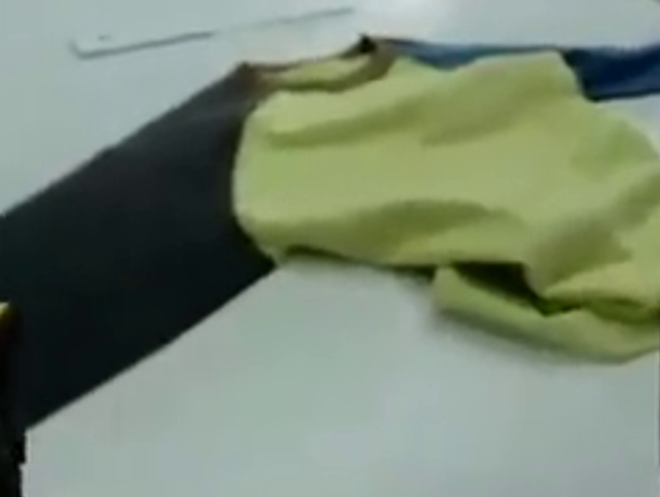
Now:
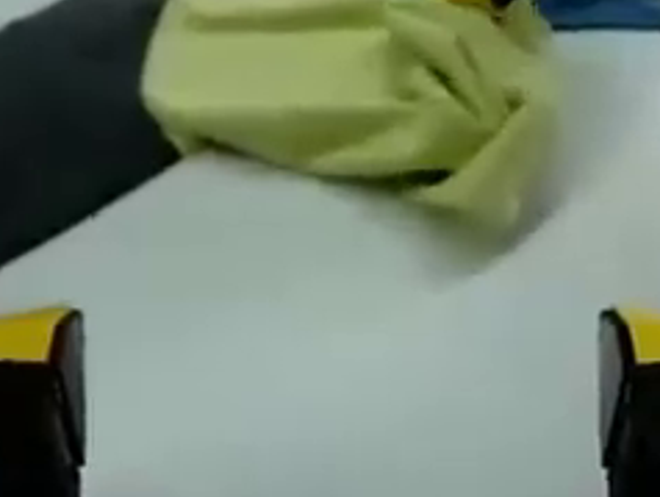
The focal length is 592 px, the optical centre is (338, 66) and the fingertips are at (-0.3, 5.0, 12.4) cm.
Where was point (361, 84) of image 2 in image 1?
[432, 181]
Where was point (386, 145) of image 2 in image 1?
[461, 238]
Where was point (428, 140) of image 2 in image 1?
[498, 231]
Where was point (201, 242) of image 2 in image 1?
[298, 340]
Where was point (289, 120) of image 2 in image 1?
[369, 223]
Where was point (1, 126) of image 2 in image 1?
[105, 248]
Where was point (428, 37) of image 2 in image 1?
[488, 128]
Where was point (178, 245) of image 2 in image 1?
[278, 344]
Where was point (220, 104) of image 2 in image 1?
[305, 213]
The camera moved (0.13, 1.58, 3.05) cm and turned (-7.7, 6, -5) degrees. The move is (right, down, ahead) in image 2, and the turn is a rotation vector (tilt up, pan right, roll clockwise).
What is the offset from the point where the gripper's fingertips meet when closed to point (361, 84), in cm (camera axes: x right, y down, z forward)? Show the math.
Same point in image 1: (432, 181)
Lens distortion: too large to triangulate
Depth ≈ 30.9 cm
Right of the camera = (x − centre x) × depth / focal length = (361 − 338) × 30.9 / 592 = 1.2 cm
Down from the camera = (y − centre y) × depth / focal length = (84 − 66) × 30.9 / 592 = 0.9 cm
From the fingertips = (right, down, depth) − fingertips = (1.2, 0.9, 30.9) − (-0.3, 5.0, 12.4) = (1.5, -4.1, 18.5) cm
Between the fingers? no
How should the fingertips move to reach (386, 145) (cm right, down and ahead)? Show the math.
Same point in image 1: (461, 238)
Lens distortion: too large to triangulate
Depth ≈ 24.6 cm
Right of the camera = (x − centre x) × depth / focal length = (386 − 338) × 24.6 / 592 = 2.0 cm
Down from the camera = (y − centre y) × depth / focal length = (145 − 66) × 24.6 / 592 = 3.3 cm
From the fingertips = (right, down, depth) − fingertips = (2.0, 3.3, 24.6) − (-0.3, 5.0, 12.4) = (2.3, -1.7, 12.2) cm
Between the fingers? no
